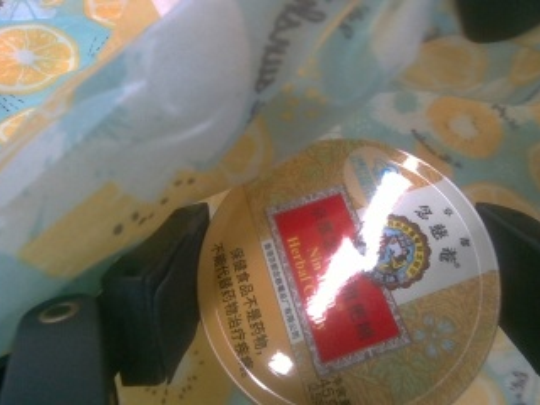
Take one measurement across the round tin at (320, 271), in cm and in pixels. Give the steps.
Physical span: about 6.0 cm
Edges: (199, 271), (496, 271)
Span in pixels = 496 - 199 = 297 px
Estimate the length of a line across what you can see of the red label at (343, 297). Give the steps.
Physical span: about 3.1 cm
Edges: (311, 202), (361, 349)
Span in pixels = sqrt((361 - 311)^2 + (349 - 202)^2) = 155 px
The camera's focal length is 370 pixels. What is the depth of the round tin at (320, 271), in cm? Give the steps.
Depth = focal length * physical span / span in pixels = 370 * 6.0 / 297 = 7.5 cm
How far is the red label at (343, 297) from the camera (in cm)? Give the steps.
Depth = focal length * physical span / span in pixels = 370 * 3.1 / 155 = 7.4 cm
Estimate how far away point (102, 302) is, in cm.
6.2
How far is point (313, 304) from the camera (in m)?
0.07
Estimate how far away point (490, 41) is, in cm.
8.6
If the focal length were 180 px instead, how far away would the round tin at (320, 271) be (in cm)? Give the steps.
Depth = focal length * physical span / span in pixels = 180 * 6.0 / 297 = 3.6 cm
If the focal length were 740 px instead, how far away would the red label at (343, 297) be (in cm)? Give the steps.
Depth = focal length * physical span / span in pixels = 740 * 3.1 / 155 = 14.8 cm
